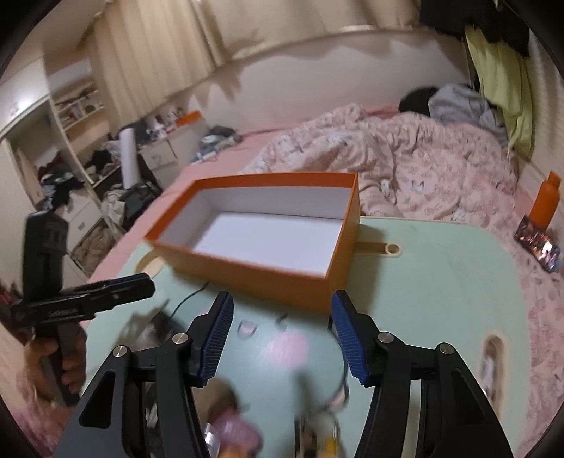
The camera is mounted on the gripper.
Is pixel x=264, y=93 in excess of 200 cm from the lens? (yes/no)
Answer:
no
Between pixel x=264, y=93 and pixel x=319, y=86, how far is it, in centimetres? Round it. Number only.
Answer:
36
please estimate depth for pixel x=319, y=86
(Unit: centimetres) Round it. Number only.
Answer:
104
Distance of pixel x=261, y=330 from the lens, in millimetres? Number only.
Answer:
188
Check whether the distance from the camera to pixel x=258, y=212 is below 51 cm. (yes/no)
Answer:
yes
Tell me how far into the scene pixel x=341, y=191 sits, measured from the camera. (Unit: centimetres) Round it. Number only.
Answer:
22
